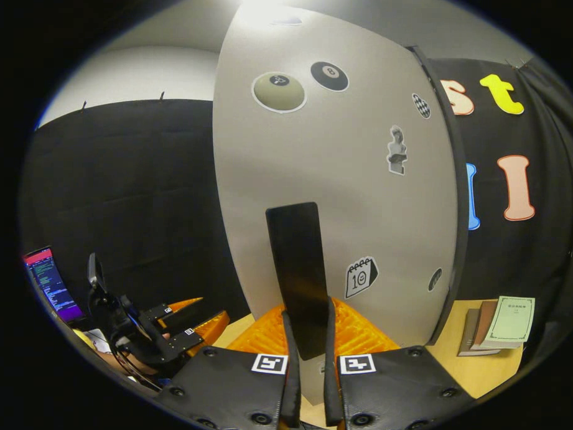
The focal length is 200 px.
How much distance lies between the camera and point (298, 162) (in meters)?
0.131

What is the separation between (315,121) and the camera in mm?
133

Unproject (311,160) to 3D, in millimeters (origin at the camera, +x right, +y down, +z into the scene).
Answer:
(17, -44, 135)

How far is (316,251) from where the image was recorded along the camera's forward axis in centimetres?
11.0

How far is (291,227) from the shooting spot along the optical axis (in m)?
0.105

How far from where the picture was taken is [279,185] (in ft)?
0.418

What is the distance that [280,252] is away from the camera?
10.4cm

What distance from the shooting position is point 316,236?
0.359 ft

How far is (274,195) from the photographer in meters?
0.127

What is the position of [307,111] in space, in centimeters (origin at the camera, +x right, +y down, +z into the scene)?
(1.3, -8.7, 13.0)

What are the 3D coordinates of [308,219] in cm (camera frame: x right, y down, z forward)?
(1.2, 0.3, 10.8)

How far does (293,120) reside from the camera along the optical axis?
12.7 centimetres
